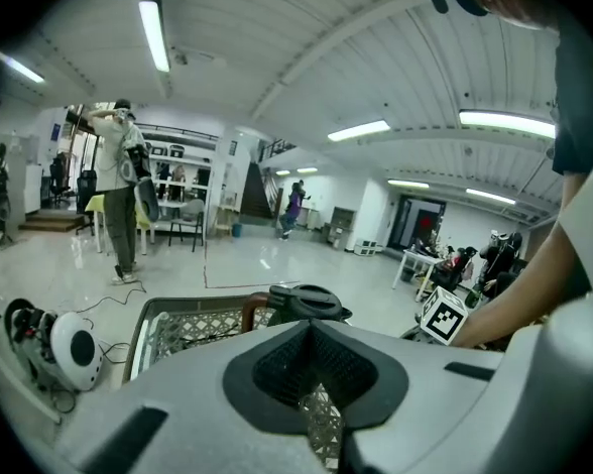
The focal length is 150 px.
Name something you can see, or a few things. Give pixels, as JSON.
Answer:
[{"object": "person", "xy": [128, 189]}]

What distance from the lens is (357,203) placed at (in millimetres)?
4270

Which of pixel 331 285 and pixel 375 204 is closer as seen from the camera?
pixel 331 285

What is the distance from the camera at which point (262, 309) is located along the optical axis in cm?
48.8

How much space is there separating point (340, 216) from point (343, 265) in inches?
79.74

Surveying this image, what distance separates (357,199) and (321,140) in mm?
1933

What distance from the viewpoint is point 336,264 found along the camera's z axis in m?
3.14

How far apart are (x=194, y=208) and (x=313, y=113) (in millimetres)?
2773

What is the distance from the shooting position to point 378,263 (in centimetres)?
400.2

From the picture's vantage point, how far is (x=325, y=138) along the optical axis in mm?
3444

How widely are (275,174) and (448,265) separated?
6.55 m

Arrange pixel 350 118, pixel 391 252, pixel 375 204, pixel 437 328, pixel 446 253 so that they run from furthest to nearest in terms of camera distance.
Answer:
pixel 391 252
pixel 375 204
pixel 446 253
pixel 350 118
pixel 437 328

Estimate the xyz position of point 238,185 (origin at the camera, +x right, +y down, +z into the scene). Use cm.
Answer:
(-209.5, -188.4, 526.3)

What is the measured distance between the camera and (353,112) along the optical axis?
7.063 feet

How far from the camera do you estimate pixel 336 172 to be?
485.1cm

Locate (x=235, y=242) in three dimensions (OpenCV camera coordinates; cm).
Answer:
(-125.6, 10.6, 304.8)

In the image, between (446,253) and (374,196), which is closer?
(446,253)

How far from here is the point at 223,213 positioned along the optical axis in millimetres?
3056
